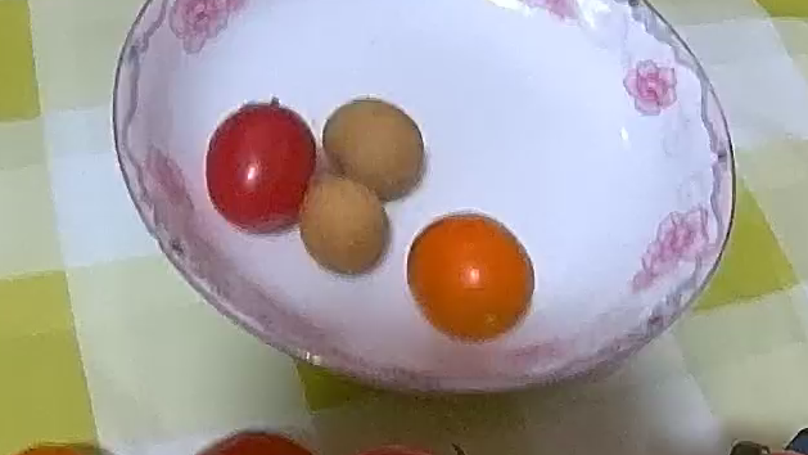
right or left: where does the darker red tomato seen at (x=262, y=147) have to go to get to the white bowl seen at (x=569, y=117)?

right

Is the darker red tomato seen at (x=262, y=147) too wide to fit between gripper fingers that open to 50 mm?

no

